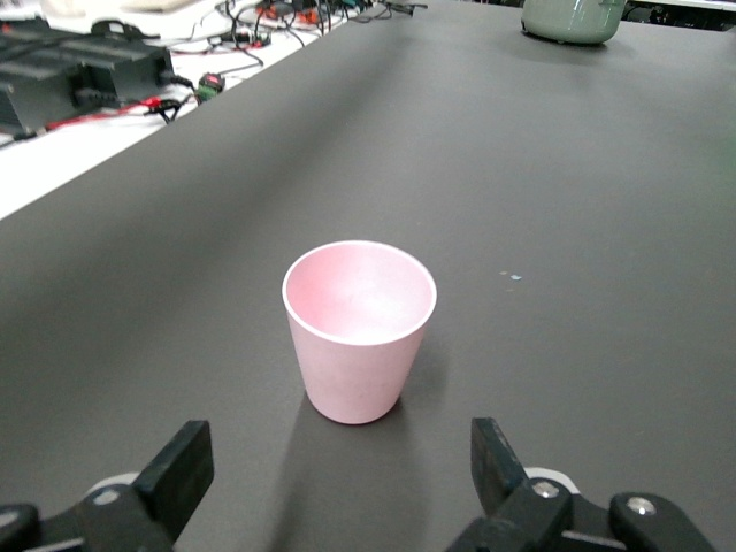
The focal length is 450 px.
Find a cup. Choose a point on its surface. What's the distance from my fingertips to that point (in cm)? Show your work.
Where the fingertips would meet: at (343, 449), depth ≈ 16.4 cm
Cup: at (359, 298), depth ≈ 26.0 cm
Forward = object depth - fingertip depth = 26.0 - 16.4 = 9.6 cm
Right of the fingertips ≈ 0.3 cm
Down from the fingertips ≈ -5.2 cm
Distance = √(forward² + right² + down²) = √(9.6² + 0.3² + (-5.2)²) = 10.9 cm
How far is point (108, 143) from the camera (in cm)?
51.6
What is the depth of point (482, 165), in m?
0.527
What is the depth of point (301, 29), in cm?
103.6
